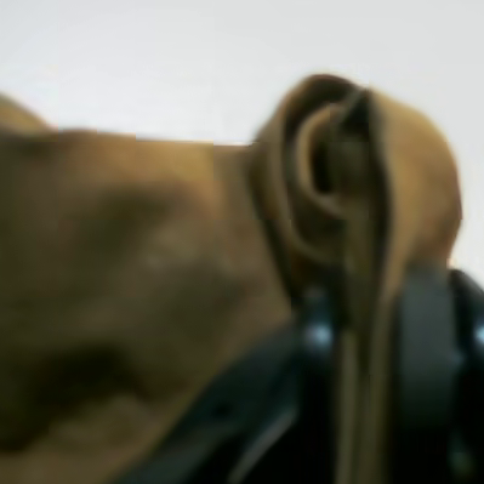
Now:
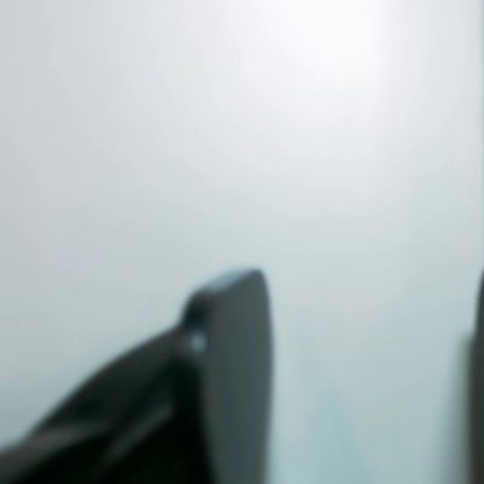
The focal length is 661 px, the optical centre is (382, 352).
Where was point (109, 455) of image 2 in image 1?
on the gripper
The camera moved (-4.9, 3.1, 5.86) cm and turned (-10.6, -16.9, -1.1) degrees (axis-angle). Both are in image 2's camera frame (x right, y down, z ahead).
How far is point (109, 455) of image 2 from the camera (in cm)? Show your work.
Match in image 1: it moves with the camera, so can't triangulate
Depth by eye ≈ 7.4 cm
